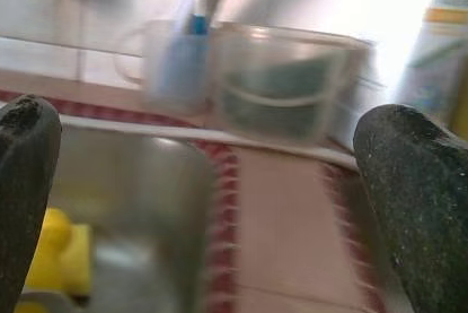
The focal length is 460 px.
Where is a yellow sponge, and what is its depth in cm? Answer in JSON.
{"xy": [74, 259], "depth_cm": 39.7}
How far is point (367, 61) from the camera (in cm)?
37.7
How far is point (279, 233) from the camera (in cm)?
27.5
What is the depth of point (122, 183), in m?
0.428
